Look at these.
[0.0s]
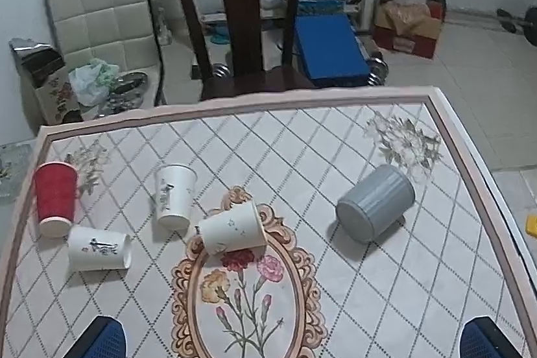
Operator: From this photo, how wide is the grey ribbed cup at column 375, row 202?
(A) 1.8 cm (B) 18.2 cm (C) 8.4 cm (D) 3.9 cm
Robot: (C)
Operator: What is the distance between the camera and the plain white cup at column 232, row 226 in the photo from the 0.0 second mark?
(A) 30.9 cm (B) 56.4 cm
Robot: (B)
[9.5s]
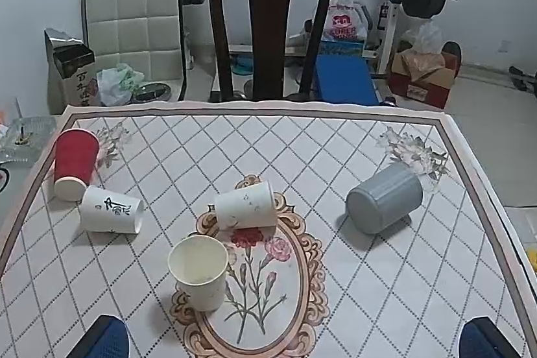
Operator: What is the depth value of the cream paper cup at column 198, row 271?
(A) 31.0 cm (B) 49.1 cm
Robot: (B)
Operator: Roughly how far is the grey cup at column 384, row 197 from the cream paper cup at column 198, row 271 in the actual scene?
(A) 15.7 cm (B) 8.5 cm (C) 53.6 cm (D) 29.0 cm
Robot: (D)
